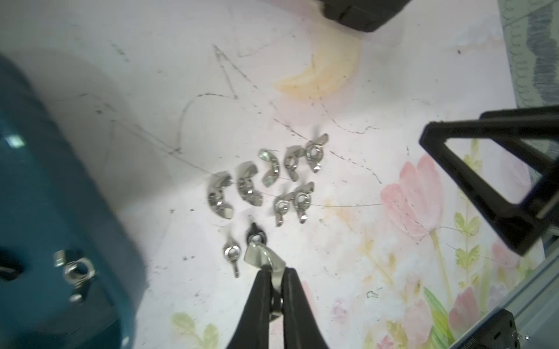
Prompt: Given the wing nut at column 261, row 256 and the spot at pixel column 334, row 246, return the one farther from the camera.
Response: the spot at pixel column 334, row 246

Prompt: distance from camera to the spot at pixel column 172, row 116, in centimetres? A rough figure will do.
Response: about 18 centimetres

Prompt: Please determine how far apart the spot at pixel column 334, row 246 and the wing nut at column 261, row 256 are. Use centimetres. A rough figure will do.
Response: about 16 centimetres

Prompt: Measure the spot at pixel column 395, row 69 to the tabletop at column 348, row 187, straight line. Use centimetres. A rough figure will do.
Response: about 16 centimetres

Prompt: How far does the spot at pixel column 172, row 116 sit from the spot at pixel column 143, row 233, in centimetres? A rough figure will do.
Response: about 10 centimetres

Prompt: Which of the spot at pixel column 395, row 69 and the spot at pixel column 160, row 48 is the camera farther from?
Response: the spot at pixel column 395, row 69

